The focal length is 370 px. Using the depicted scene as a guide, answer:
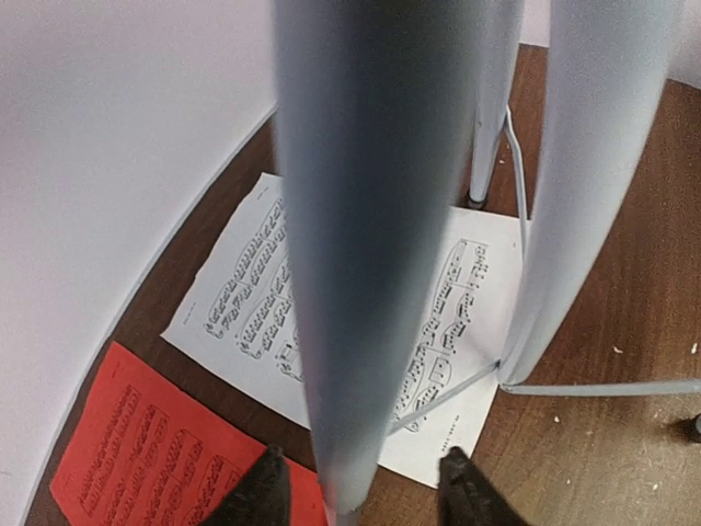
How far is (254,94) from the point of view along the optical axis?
1.506ft

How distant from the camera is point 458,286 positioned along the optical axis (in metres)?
0.271

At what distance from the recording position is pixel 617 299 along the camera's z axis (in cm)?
22.8

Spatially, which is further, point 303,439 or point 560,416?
point 303,439

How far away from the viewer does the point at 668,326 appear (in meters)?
0.205

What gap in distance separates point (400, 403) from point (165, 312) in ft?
0.838

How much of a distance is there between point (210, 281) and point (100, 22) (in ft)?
1.001

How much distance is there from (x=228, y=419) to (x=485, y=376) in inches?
7.91

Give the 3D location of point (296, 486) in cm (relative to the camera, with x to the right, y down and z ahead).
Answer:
(-4.5, 15.0, 23.0)

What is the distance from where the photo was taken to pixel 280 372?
27.8 centimetres

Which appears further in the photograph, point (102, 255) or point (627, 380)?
point (102, 255)

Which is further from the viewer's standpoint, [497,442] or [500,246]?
[500,246]

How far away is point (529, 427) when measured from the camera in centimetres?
20.9

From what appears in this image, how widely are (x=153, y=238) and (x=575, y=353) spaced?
45.0cm

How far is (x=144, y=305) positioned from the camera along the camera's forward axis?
0.361m

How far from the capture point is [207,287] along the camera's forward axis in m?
0.342

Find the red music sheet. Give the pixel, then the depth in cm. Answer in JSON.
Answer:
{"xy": [142, 449], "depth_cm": 27.4}

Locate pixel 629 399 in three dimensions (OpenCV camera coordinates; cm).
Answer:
(18.3, 8.5, 19.4)
